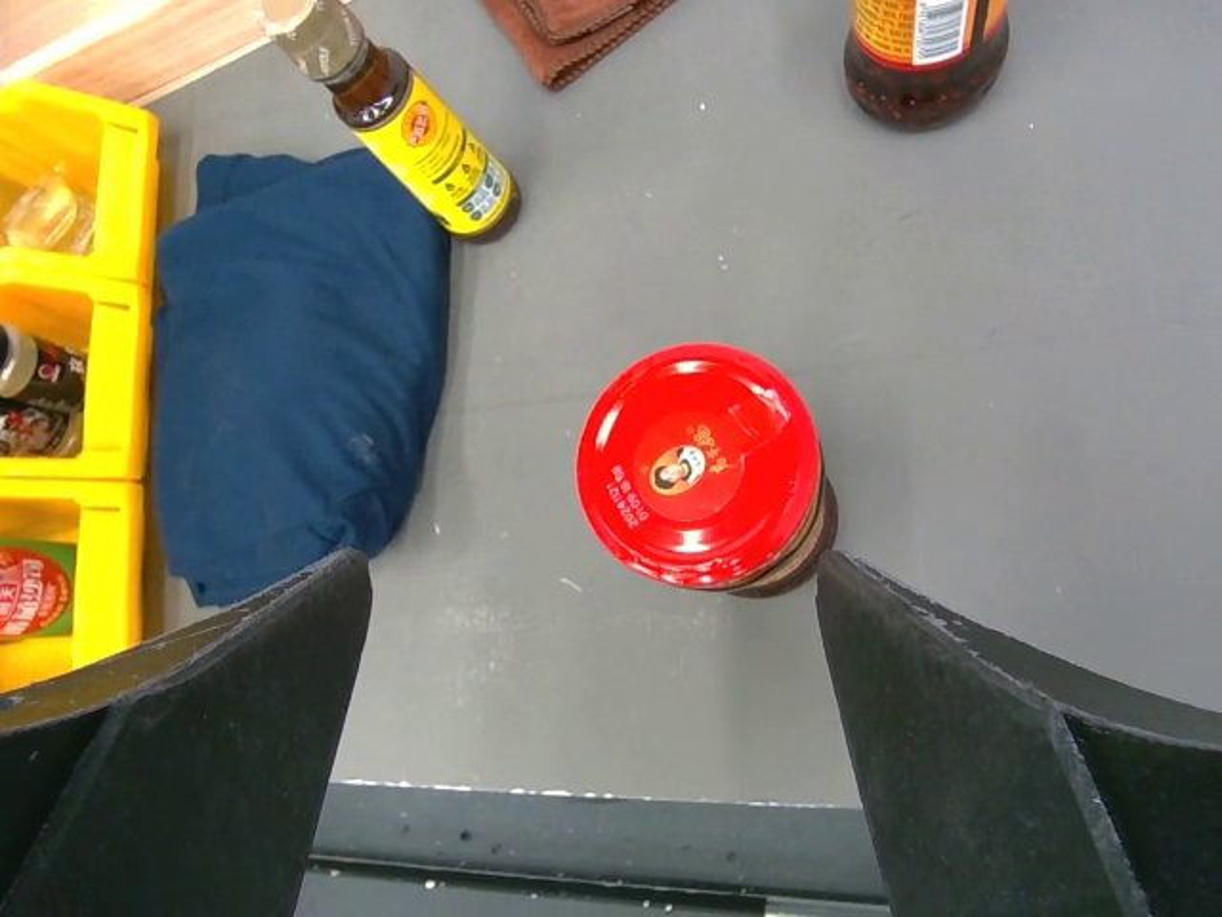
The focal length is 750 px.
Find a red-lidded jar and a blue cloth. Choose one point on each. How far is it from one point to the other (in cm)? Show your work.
Red-lidded jar: pixel (701, 482), depth ≈ 19.5 cm
Blue cloth: pixel (302, 316), depth ≈ 37.9 cm
Offset in the image plane ≈ 19.8 cm
Depth offset = 37.9 - 19.5 = 18.4 cm
Total distance = sqrt(offset in the image plane^2 + depth offset^2) = sqrt(19.8^2 + 18.4^2) = 27.0 cm
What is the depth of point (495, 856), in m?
0.353
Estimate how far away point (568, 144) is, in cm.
39.5
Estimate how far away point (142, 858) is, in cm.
7.5
